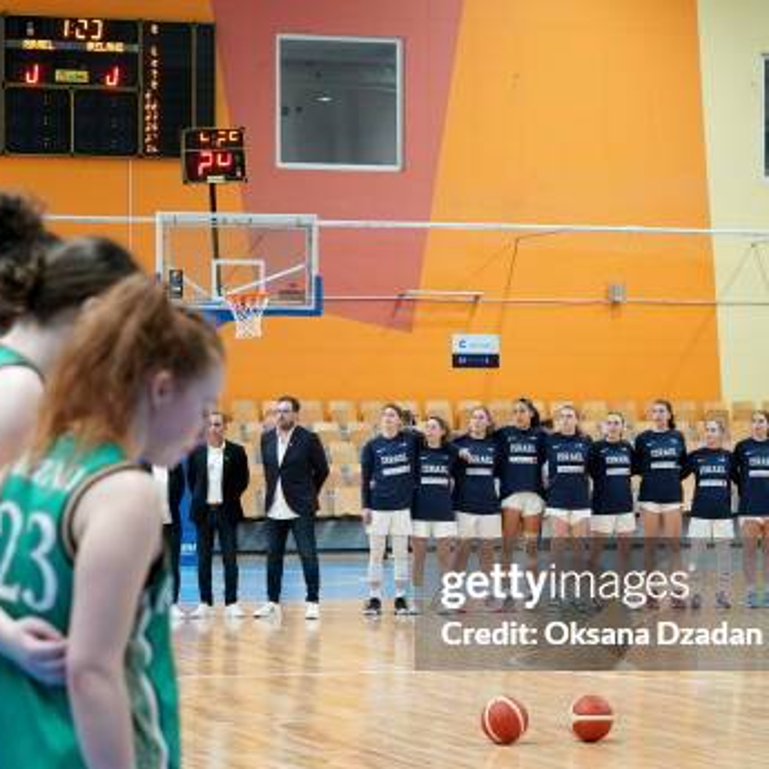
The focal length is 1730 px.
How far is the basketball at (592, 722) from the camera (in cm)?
934.4
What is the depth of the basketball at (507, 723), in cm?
926.6
